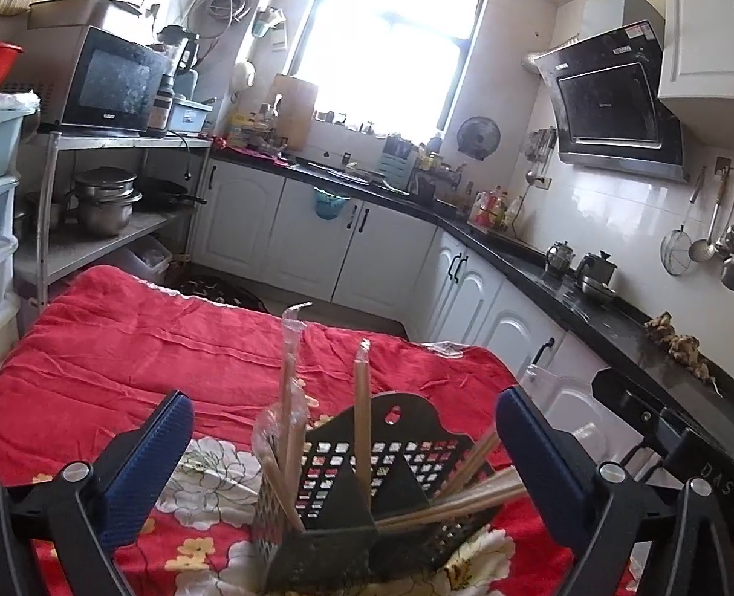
What is the true 3D distance from the surface at (573, 400) to the surface at (62, 378)? Reply in plain English. A string stretched from the surface at (573, 400) to the surface at (62, 378) would measure 90.4 cm.
What's the straight distance from the surface at (103, 509) over to the surface at (633, 149)? Reply in plain English. Between the surface at (103, 509) and the surface at (633, 149), the distance is 169.6 cm.
the depth at the surface at (501, 335)? Reply in plain English. The distance between the camera and the surface at (501, 335) comes out to 109.8 cm.
